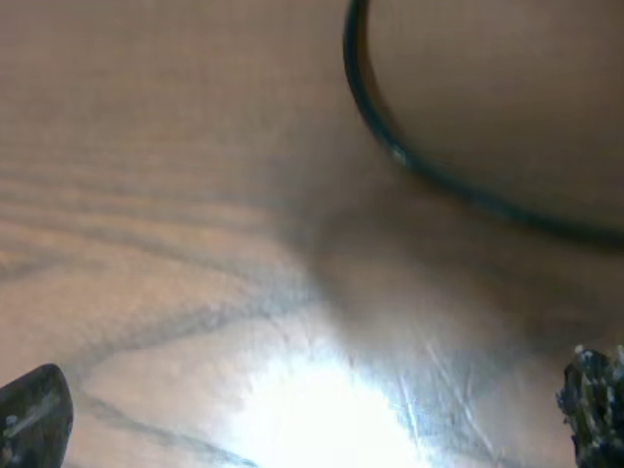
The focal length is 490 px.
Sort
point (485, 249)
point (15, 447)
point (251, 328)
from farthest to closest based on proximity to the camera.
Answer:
point (251, 328) > point (485, 249) > point (15, 447)

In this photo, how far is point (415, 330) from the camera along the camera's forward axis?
0.496 ft

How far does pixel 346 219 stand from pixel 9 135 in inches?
5.73

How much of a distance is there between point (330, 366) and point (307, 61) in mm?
100

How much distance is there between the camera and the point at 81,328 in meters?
0.186

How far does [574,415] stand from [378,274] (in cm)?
7.2

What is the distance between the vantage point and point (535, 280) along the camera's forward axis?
0.142 meters

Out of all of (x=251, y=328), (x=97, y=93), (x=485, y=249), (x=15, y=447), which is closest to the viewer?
(x=15, y=447)

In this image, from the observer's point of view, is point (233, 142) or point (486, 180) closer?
point (486, 180)

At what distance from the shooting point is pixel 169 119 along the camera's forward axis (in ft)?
0.583

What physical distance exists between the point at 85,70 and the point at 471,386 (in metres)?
0.178

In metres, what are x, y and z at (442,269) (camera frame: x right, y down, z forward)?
(0.039, 0.011, 0.150)

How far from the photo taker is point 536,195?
0.143 metres

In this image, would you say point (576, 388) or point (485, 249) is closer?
point (576, 388)

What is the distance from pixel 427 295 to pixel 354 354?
0.030 meters

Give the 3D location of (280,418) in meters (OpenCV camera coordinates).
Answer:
(-0.011, 0.061, 0.163)

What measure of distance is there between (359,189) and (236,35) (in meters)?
0.070

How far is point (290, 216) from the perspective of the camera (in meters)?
0.164

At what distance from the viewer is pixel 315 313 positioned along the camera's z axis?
160 mm

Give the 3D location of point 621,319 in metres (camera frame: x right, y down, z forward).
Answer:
(0.085, 0.024, 0.136)

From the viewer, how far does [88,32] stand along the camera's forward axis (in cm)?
18.9

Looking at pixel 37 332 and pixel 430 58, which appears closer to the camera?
pixel 430 58

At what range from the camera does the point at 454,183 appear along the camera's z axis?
0.149 m
